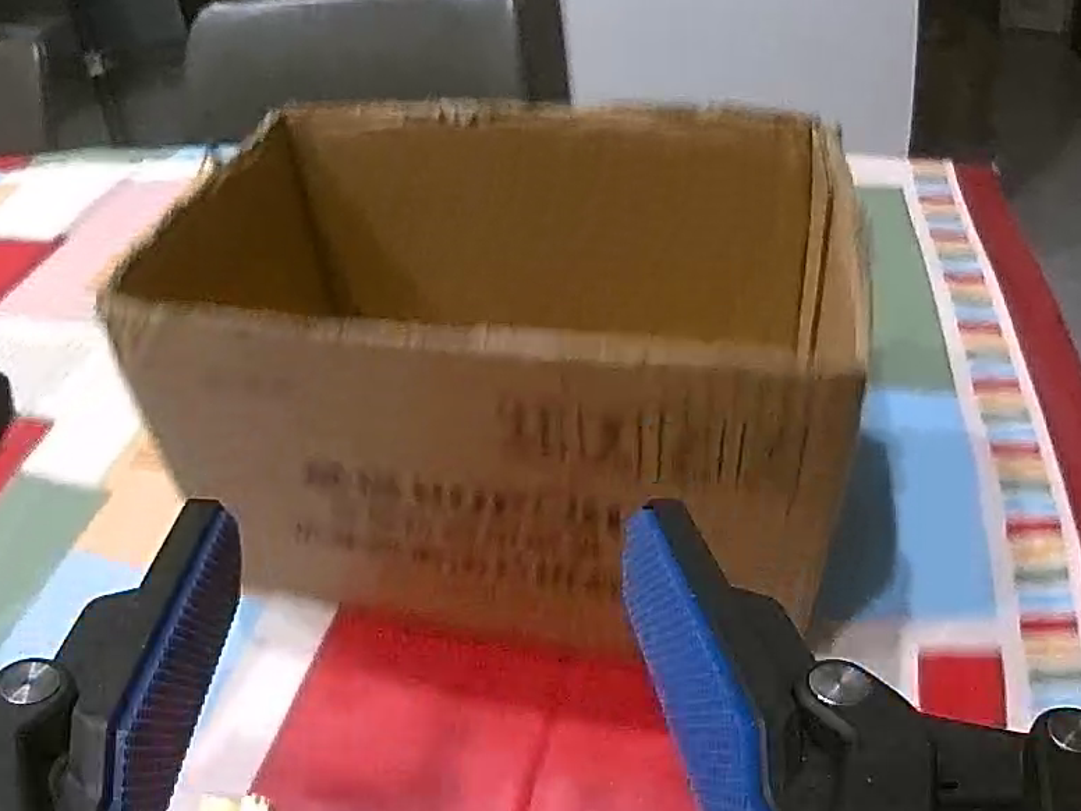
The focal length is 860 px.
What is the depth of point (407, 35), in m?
0.743
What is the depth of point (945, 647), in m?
0.260
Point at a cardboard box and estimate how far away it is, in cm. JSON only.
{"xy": [431, 339], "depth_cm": 22.2}
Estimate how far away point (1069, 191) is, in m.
1.762
